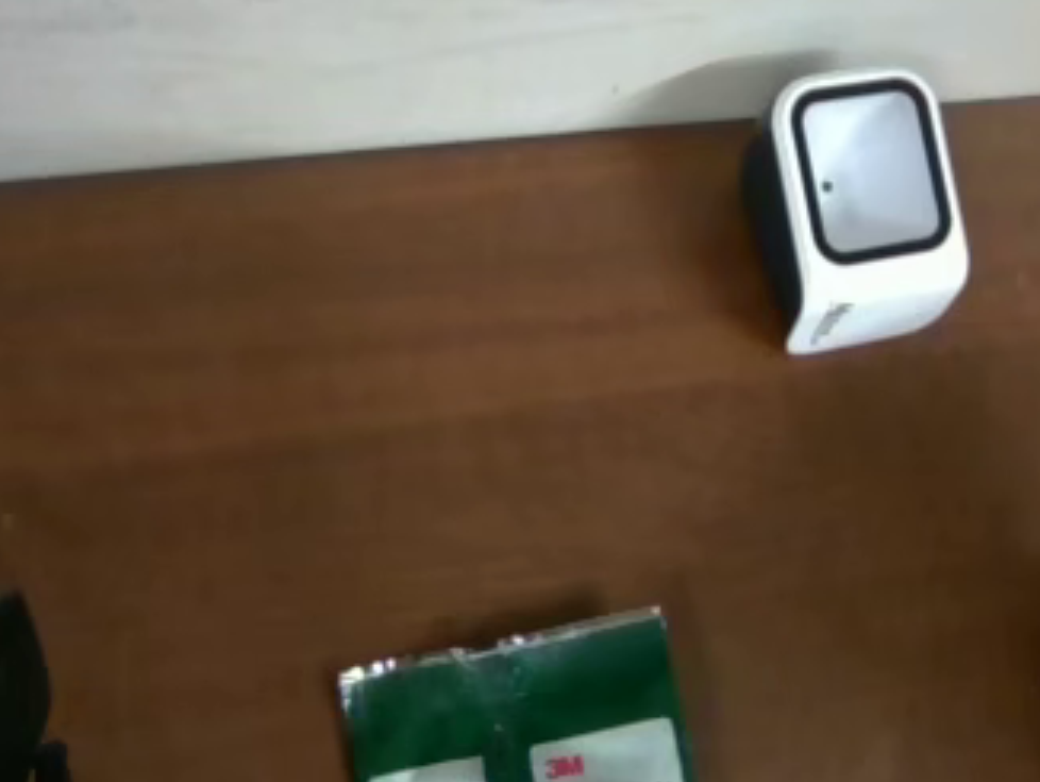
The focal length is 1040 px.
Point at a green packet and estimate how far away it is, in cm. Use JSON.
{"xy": [518, 735], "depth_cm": 43.8}
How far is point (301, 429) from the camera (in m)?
0.49
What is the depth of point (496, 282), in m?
0.54
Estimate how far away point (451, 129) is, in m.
0.56
